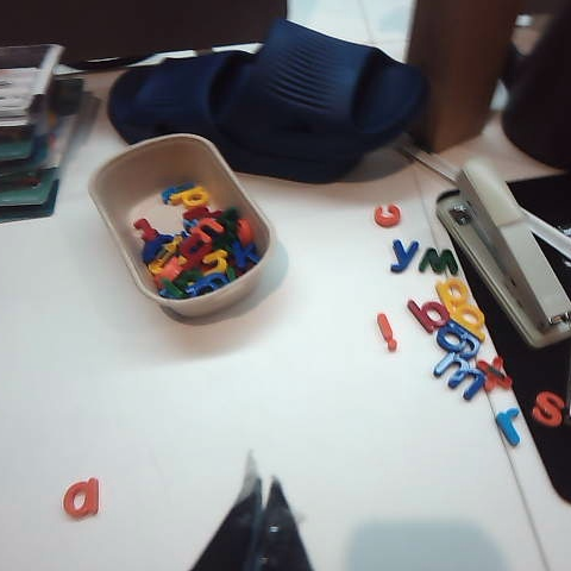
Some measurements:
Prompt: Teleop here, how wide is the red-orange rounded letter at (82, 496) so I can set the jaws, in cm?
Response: about 2.4 cm

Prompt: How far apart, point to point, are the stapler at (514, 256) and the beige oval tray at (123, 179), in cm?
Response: about 34.4 cm

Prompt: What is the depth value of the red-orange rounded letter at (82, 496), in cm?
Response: about 36.5 cm

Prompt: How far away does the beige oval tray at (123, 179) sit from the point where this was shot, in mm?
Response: about 494 mm

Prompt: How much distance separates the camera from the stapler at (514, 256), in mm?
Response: about 409 mm

